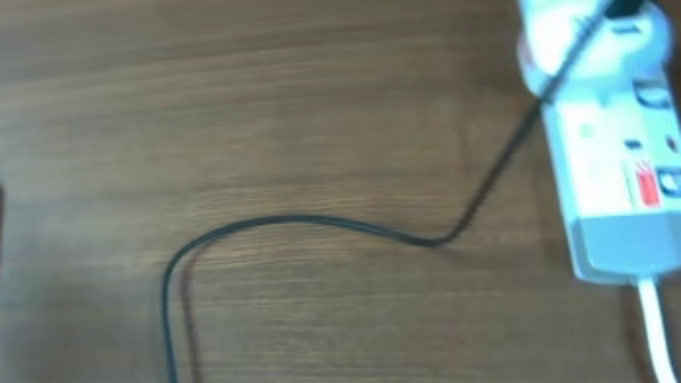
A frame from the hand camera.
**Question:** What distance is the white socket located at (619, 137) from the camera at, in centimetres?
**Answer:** ~37.5 cm

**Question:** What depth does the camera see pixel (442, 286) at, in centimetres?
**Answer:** ~37.0 cm

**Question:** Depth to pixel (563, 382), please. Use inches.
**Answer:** ~13.7 in

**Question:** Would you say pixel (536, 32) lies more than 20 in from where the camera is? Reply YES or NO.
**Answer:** NO

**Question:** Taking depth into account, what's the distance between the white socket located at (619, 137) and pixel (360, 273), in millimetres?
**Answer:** ~161 mm

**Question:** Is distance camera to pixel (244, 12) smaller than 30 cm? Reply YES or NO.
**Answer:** NO

